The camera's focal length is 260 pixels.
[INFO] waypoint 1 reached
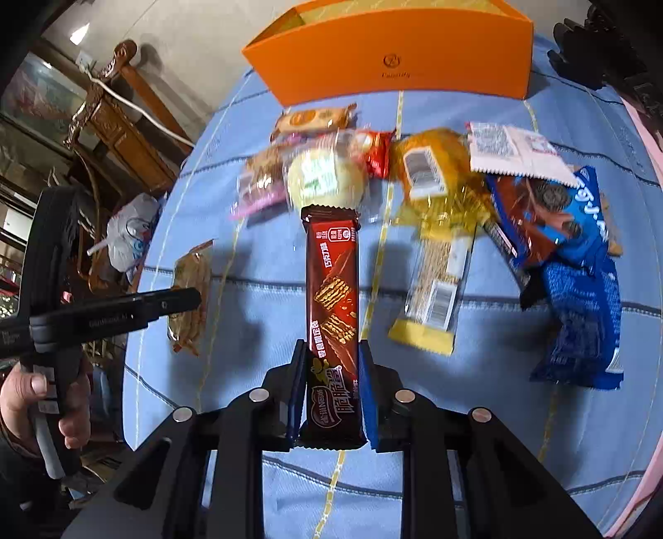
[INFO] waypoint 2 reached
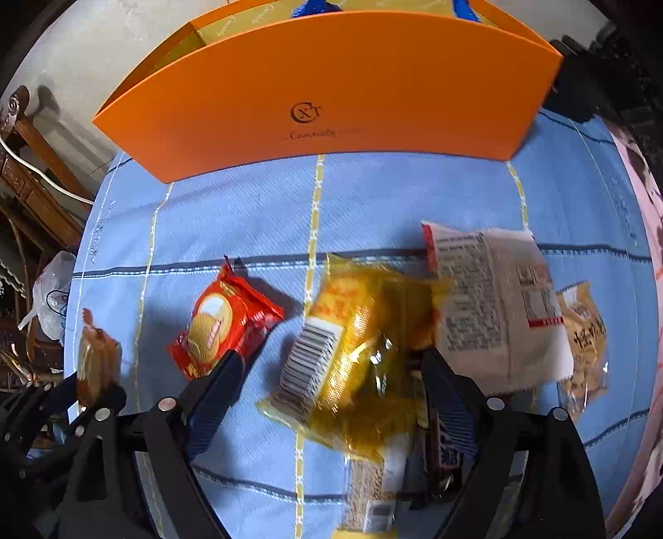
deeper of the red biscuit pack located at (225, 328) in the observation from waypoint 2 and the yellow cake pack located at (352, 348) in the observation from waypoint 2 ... the red biscuit pack
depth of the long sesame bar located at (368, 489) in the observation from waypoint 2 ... 0.11 meters
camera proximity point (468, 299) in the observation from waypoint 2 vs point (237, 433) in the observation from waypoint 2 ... point (468, 299) in the observation from waypoint 2
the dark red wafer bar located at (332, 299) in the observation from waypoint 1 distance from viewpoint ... 0.12 meters
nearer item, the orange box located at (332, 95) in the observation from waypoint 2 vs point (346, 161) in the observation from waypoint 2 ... the orange box located at (332, 95) in the observation from waypoint 2
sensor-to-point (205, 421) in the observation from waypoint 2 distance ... 0.07 meters
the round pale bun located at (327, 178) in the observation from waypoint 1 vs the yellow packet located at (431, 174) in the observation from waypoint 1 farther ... the round pale bun
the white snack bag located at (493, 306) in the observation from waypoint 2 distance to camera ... 0.11 meters
